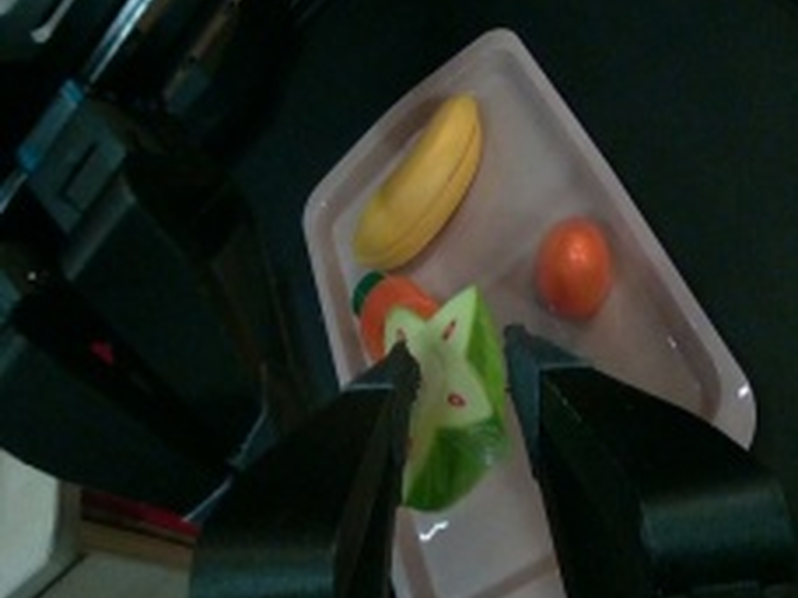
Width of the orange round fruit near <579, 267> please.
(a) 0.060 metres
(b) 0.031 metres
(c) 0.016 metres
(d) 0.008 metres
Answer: b
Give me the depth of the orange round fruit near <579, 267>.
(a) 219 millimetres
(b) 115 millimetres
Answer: a
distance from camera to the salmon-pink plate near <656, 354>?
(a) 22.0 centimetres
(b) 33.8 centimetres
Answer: a
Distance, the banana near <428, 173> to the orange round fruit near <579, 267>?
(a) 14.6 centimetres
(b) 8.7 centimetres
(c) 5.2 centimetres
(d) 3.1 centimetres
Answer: b
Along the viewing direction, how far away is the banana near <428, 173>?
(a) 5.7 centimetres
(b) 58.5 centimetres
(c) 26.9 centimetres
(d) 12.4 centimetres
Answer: c
